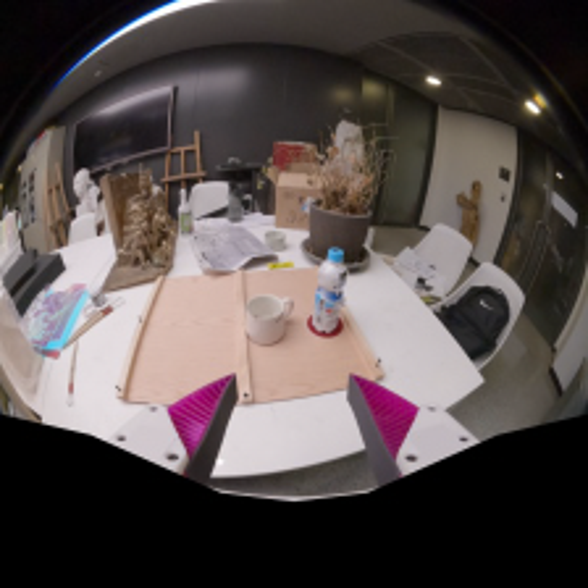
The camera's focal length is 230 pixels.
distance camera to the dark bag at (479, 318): 0.8 m
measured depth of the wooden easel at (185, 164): 2.1 m
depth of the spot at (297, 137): 2.3 m
